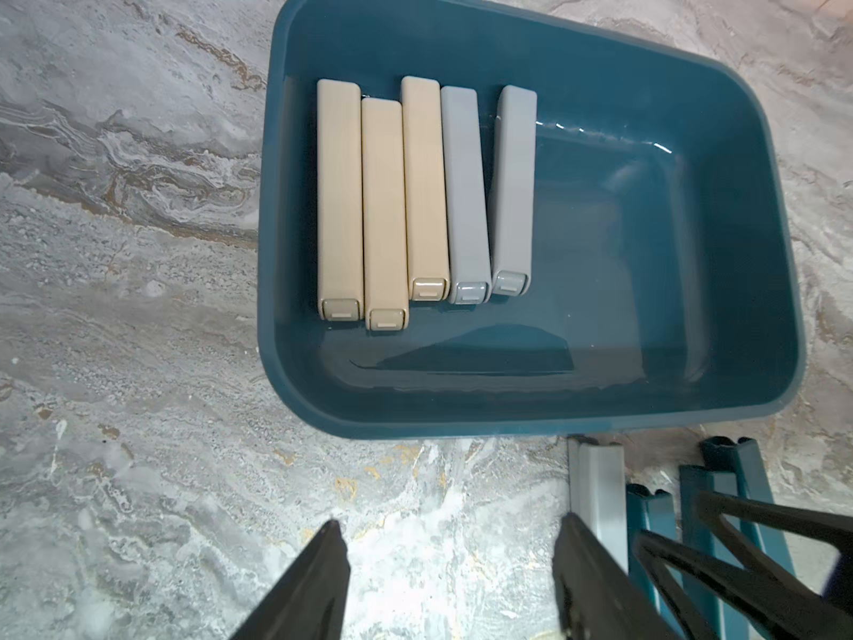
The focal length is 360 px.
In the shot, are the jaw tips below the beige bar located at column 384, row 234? yes
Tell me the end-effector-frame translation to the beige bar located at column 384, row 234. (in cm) left 4.3, up 3.5, forward 15.9
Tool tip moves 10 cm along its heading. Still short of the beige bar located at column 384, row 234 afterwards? yes
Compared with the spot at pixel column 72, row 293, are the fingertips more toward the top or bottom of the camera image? bottom
